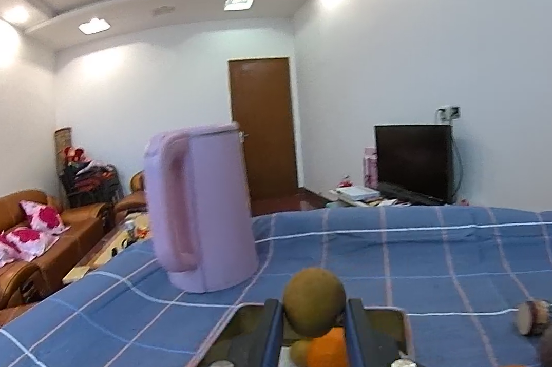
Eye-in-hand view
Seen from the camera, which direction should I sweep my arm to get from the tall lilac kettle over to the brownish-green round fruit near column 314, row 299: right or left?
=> Right.
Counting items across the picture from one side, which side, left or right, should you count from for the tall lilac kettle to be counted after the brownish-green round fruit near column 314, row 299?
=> Right.
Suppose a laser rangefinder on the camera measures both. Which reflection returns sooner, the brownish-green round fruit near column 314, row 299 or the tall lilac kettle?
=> The brownish-green round fruit.
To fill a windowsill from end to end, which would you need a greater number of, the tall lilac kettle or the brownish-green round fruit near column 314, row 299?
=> The brownish-green round fruit.
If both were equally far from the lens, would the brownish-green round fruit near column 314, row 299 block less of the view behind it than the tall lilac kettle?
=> Yes.
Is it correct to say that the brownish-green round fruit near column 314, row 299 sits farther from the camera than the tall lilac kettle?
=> No.
